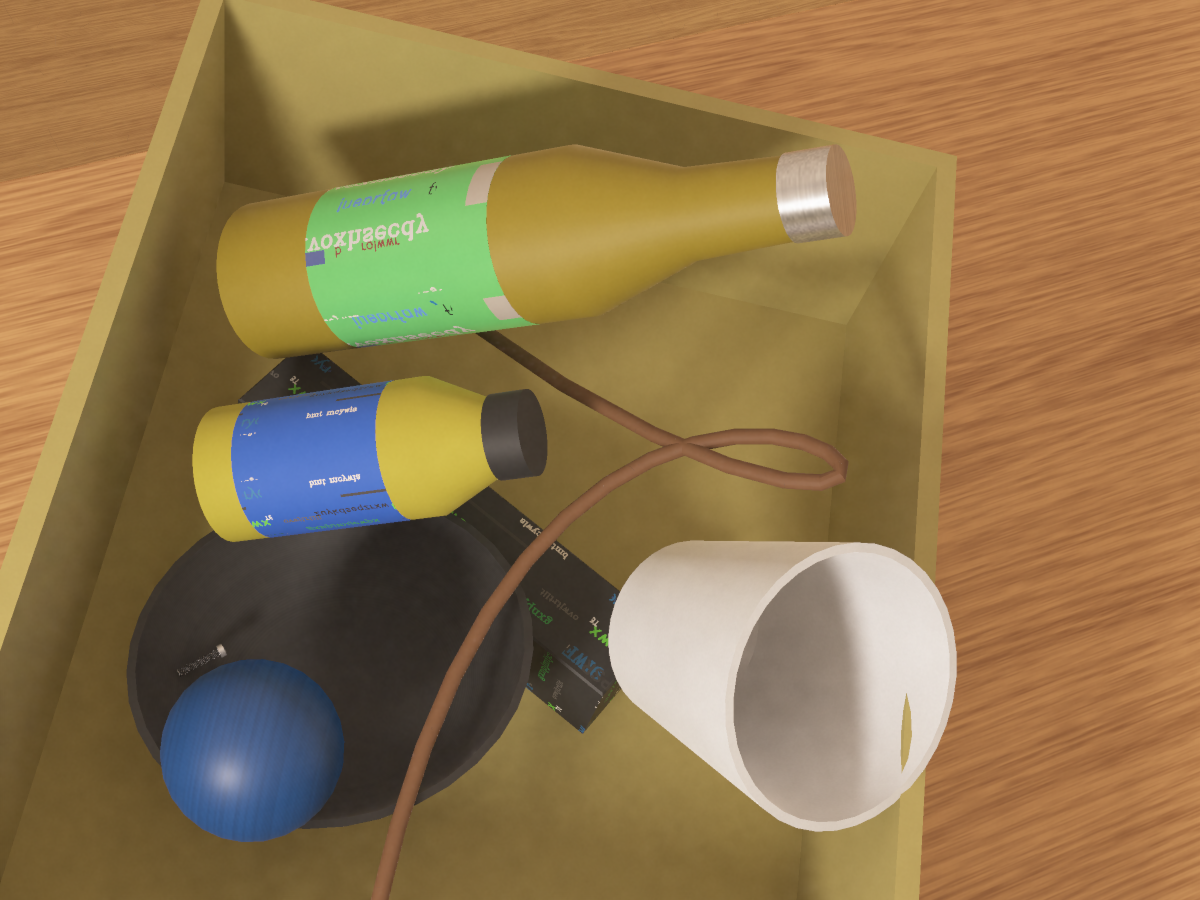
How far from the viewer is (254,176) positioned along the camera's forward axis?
761mm

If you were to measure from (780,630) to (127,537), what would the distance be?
0.839ft

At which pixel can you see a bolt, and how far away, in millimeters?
[204, 659], 621 millimeters

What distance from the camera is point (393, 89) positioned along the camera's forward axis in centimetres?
69.9

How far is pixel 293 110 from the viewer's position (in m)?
0.719

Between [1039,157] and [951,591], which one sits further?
[1039,157]

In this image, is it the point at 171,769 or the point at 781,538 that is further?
the point at 781,538

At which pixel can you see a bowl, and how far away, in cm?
(351, 640), 64.6 cm

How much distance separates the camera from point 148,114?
1861 mm

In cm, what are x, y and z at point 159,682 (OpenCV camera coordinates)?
(-15.4, 8.1, 61.1)

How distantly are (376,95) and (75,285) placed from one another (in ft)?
0.498

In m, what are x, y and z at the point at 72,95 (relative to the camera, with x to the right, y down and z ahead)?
(-0.559, -0.375, 1.854)

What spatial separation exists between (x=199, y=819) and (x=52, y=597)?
4.17 inches

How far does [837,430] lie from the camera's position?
765 millimetres

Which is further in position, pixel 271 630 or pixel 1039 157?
pixel 1039 157

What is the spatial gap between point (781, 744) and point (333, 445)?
0.600ft

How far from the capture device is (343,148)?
0.736 meters

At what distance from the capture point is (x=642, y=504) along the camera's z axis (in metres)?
0.730

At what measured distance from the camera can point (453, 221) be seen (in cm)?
60.0
